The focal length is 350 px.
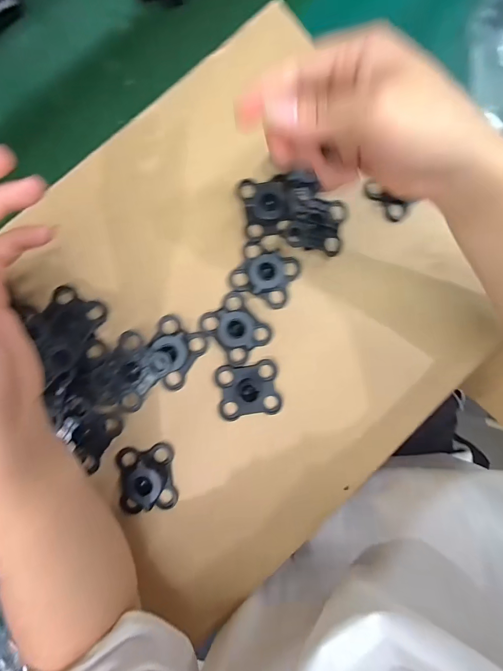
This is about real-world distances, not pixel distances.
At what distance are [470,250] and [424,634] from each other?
23.0 cm

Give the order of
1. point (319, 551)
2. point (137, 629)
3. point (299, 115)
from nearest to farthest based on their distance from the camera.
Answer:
point (299, 115) → point (137, 629) → point (319, 551)

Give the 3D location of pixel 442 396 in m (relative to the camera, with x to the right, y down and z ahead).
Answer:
(0.183, 0.058, 0.337)

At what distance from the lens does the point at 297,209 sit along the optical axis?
31.0cm

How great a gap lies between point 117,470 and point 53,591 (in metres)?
0.109

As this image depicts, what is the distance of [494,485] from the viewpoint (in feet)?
0.864

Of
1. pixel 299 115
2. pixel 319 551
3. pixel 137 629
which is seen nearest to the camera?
pixel 299 115

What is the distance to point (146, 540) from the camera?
1.082 feet

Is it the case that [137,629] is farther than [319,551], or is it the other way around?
[319,551]

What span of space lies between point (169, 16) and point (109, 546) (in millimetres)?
485

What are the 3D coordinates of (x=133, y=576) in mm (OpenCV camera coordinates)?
(-98, 200, 295)

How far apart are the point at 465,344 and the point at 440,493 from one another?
0.460 ft

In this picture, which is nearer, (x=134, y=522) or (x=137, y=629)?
(x=137, y=629)

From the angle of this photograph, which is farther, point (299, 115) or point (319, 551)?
point (319, 551)

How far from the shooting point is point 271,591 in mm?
348

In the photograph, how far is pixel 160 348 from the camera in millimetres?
309

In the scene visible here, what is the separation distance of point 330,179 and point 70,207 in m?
0.234

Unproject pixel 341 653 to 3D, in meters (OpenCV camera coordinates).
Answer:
(0.053, 0.185, 0.209)

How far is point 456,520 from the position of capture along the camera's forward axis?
0.825ft

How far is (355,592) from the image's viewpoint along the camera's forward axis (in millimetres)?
268

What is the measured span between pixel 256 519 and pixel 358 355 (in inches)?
7.32

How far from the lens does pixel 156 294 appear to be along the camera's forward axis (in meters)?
0.332

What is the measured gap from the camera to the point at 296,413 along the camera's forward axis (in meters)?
0.336
